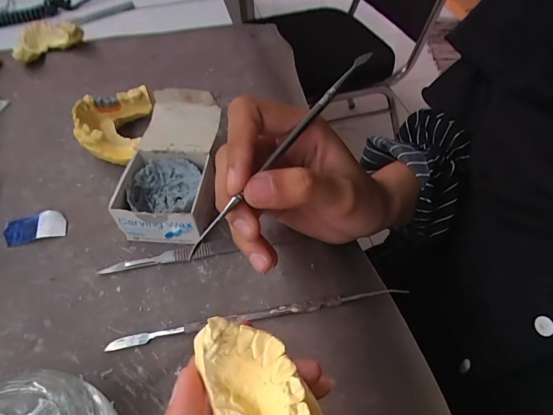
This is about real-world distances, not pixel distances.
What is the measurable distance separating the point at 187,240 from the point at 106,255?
0.056m

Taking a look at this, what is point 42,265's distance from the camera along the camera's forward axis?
0.797 feet

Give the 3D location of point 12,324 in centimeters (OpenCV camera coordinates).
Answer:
(-15.8, 7.0, 22.0)

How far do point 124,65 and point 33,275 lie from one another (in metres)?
0.263

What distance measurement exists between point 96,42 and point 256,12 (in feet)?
3.769

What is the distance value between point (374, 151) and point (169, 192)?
7.33 inches

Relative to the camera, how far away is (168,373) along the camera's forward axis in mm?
199

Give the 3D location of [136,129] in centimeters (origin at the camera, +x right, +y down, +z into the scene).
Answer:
(-12.7, -7.0, 33.2)

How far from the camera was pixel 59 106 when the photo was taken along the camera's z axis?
0.346 metres

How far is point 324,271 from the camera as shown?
234mm

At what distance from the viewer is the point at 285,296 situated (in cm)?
22.4

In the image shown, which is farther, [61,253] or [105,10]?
[105,10]

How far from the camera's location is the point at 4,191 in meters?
0.285

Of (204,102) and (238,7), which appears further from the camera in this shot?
(238,7)

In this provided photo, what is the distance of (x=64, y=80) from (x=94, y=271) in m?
0.238

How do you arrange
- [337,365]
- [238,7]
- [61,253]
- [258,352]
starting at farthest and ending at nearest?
[238,7]
[61,253]
[337,365]
[258,352]

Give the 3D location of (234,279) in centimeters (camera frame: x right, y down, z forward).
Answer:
(-2.7, 4.6, 23.4)

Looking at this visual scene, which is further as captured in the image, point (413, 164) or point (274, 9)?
point (274, 9)

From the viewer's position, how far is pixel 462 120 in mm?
312

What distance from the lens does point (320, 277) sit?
23.2 cm

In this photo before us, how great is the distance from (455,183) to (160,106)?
0.241 m

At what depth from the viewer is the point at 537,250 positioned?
0.222 m

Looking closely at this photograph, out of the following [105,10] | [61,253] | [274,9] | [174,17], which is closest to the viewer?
[61,253]
